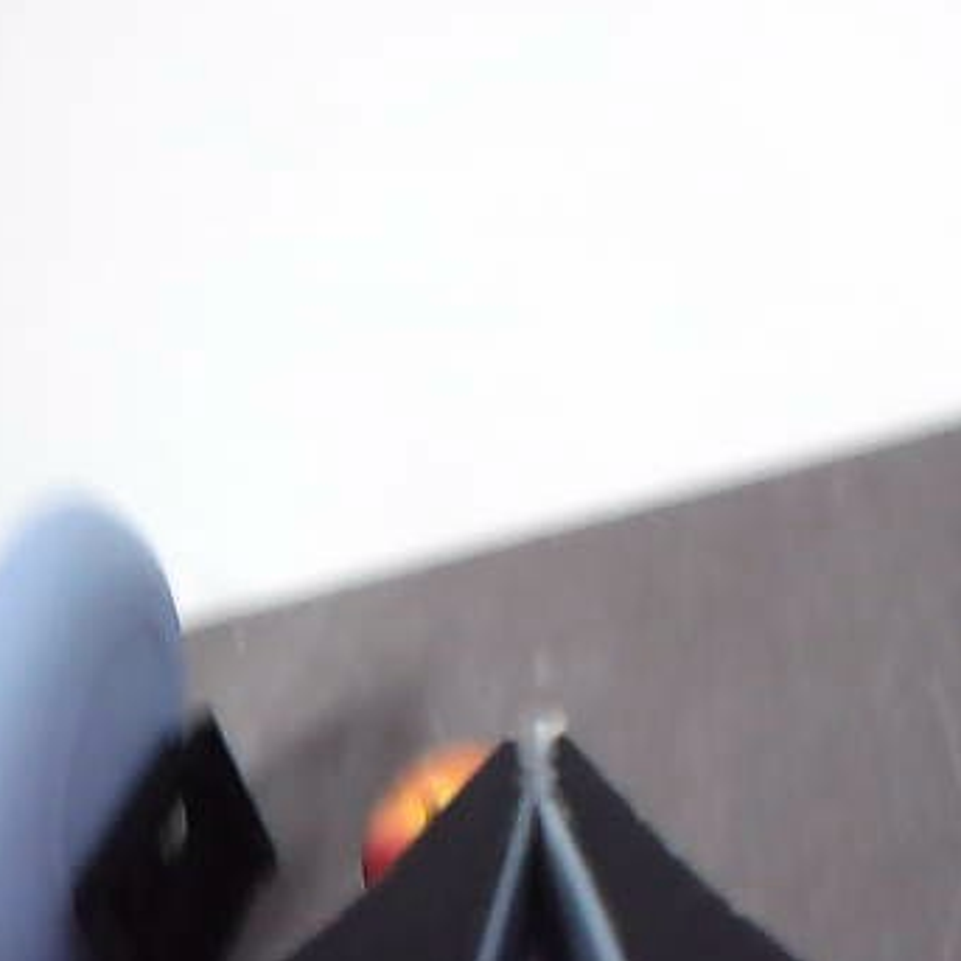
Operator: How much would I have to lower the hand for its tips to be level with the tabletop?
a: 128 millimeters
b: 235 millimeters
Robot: b
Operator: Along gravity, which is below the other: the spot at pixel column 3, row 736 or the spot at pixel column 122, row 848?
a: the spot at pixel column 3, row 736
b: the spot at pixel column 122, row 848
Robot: b
